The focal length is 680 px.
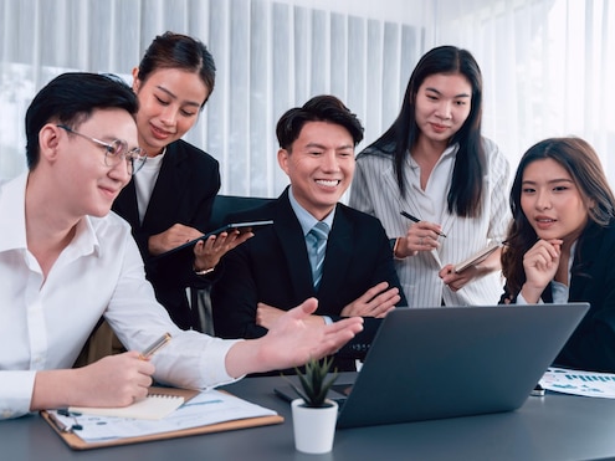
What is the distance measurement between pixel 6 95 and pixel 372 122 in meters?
2.10

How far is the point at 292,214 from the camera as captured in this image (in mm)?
1960

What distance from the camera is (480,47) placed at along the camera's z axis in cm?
410

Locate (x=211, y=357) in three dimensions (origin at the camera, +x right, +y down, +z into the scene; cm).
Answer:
(-18, 24, 128)

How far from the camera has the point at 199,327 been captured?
2099 mm

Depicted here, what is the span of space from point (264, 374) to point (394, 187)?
0.88 m

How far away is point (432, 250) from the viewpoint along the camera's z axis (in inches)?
88.8

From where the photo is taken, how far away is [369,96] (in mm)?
4212

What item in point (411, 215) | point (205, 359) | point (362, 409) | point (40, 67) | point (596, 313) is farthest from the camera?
point (40, 67)

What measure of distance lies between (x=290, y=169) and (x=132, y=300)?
0.73m

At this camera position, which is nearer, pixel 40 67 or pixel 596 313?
pixel 596 313

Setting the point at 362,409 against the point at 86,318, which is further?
the point at 86,318

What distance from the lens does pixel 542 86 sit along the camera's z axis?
367 centimetres

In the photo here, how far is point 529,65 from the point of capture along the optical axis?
374cm

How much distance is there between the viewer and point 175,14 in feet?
11.9

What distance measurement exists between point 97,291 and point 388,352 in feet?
2.45

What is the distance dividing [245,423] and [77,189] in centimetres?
61

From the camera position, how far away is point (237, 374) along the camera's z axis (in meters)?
1.28

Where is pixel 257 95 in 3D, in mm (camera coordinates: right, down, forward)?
(-283, -770, 3845)

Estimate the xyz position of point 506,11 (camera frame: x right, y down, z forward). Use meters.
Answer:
(1.14, -1.26, 3.94)

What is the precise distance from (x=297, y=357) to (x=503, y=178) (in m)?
1.48

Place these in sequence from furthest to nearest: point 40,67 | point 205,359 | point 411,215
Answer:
1. point 40,67
2. point 411,215
3. point 205,359

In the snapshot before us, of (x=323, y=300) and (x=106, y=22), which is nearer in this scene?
(x=323, y=300)
